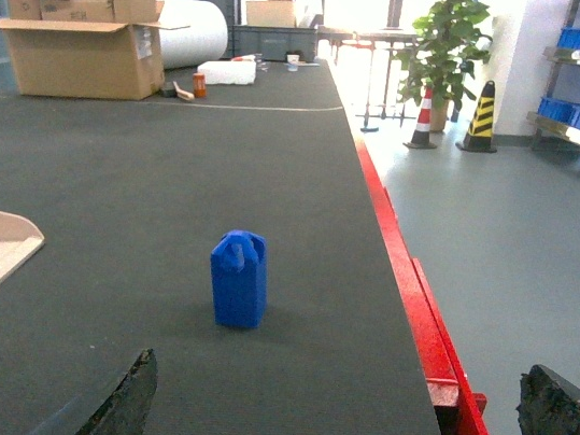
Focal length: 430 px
Checking the surface at (379, 195) against the surface at (179, 434), the one with less depth is the surface at (179, 434).
Checking the surface at (323, 256) against the surface at (10, 380), the one with less depth is the surface at (10, 380).
Checking the surface at (22, 31) against the surface at (38, 144), the one with less depth is the surface at (38, 144).
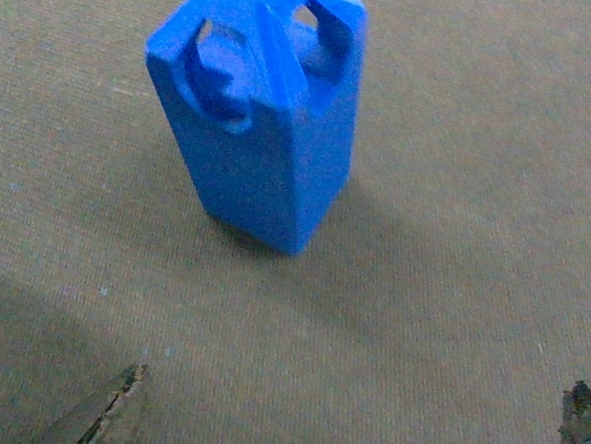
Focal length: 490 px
Checking the surface at (86, 179) against the surface at (290, 359), the one with less depth is the surface at (290, 359).
Checking the surface at (160, 229) against the surface at (490, 36), the one with less depth is the surface at (160, 229).
